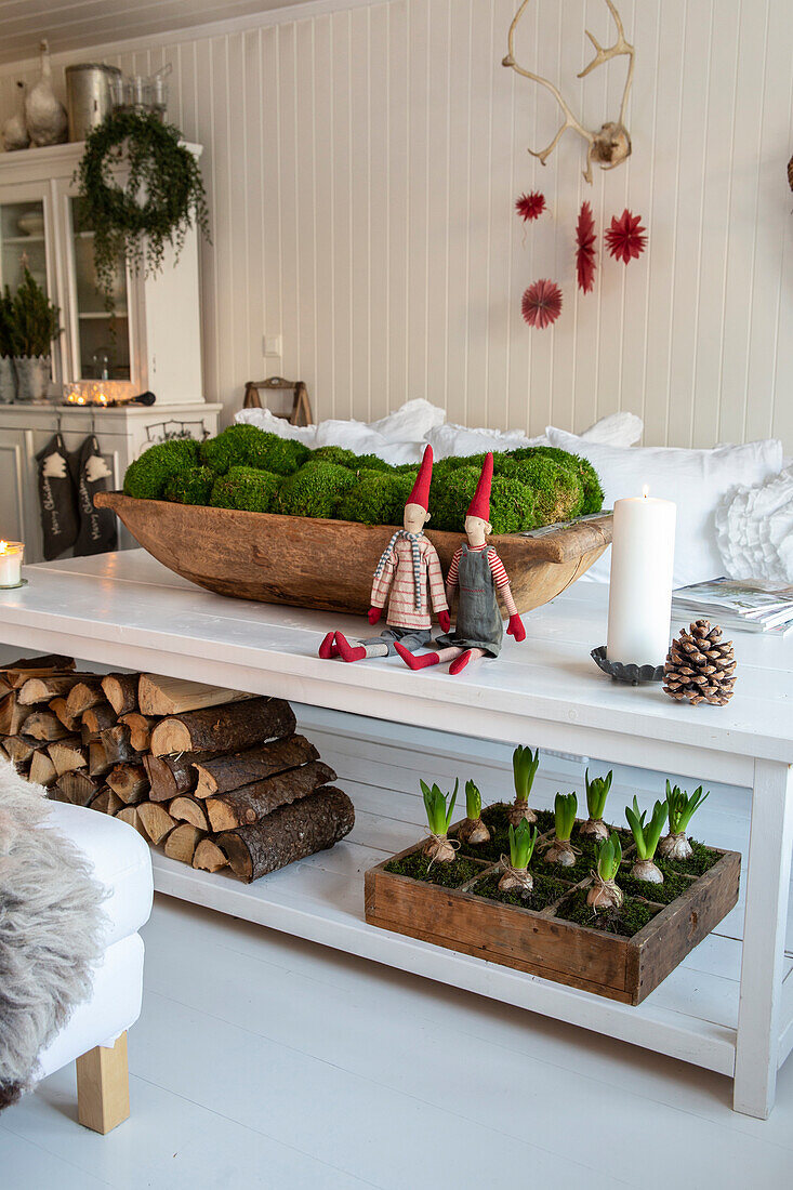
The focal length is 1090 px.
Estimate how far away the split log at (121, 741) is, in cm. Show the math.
Endpoints: (116, 724), (128, 762)
True span ~ 7.9 cm
Apparent span = sqrt((128 - 116)**2 + (762 - 724)**2) = 40 px
Depth = focal length * true span / apparent span = 1090 * 7.9 / 40 = 215.3 cm
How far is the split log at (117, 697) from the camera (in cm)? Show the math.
Endpoints: (118, 673), (119, 716)
True span ~ 8.5 cm
Apparent span = sqrt((119 - 118)**2 + (716 - 673)**2) = 43 px
Depth = focal length * true span / apparent span = 1090 * 8.5 / 43 = 215.5 cm
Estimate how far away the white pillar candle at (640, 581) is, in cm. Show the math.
Endpoints: (647, 495), (638, 666)
True span ~ 24.7 cm
Apparent span = sqrt((647 - 638)**2 + (666 - 495)**2) = 171 px
Depth = focal length * true span / apparent span = 1090 * 24.7 / 171 = 157.4 cm
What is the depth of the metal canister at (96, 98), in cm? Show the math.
Endpoints: (83, 63), (83, 141)
True span ~ 31.0 cm
Apparent span = 141 - 63 = 78 px
Depth = focal length * true span / apparent span = 1090 * 31.0 / 78 = 433.2 cm
